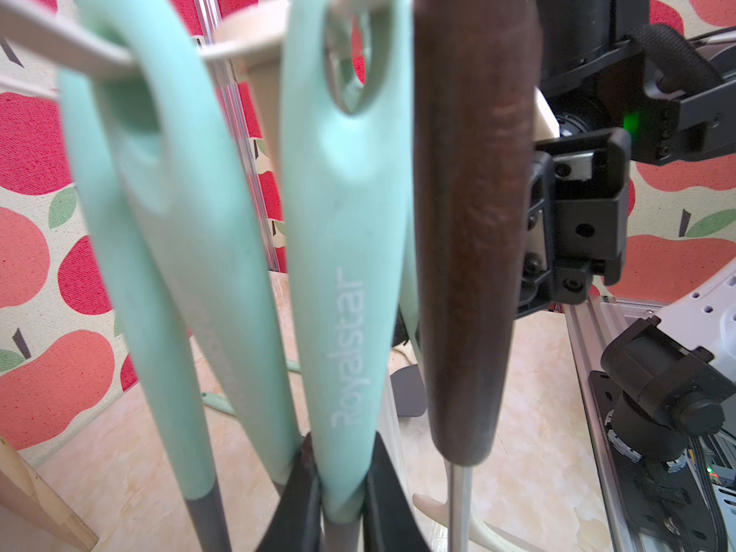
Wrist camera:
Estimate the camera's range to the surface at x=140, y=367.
64 mm
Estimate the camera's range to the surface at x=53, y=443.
445 mm
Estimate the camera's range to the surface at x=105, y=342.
501 mm
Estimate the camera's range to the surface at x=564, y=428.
428 mm
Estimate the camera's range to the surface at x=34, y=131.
401 mm
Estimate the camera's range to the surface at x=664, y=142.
163 mm
